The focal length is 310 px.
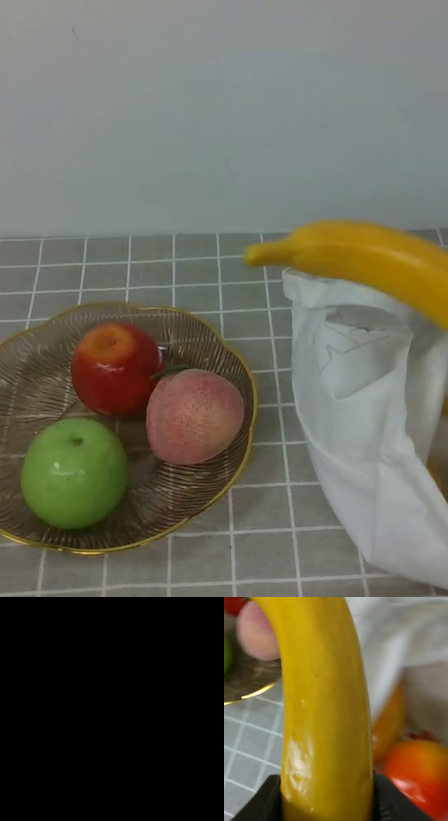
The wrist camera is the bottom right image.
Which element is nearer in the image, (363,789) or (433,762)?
(363,789)

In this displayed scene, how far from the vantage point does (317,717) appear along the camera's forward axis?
9.5 cm

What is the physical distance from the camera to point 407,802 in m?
0.096

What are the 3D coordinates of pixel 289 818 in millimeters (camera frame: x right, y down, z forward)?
(-14, 32, 91)

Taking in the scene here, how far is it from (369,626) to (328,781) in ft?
0.844

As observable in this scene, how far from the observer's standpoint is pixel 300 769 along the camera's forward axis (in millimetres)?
93

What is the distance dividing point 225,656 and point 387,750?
0.656 feet

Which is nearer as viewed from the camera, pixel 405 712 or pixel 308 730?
pixel 308 730

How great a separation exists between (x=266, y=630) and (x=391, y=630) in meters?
0.125

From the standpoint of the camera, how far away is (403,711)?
0.336 m

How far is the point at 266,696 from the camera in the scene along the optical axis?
0.382 meters

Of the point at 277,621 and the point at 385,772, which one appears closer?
the point at 277,621

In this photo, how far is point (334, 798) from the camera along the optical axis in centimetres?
8.9

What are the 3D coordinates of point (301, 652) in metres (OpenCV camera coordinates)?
(-0.011, -0.018, 0.100)

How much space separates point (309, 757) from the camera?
0.093 m

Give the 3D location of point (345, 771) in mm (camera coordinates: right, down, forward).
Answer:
(3, 18, 92)

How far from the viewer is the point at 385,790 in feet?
0.340

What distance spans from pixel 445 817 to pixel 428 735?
9.6 cm

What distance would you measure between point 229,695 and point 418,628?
218 millimetres

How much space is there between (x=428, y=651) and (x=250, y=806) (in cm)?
28.3

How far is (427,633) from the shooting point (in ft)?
1.068
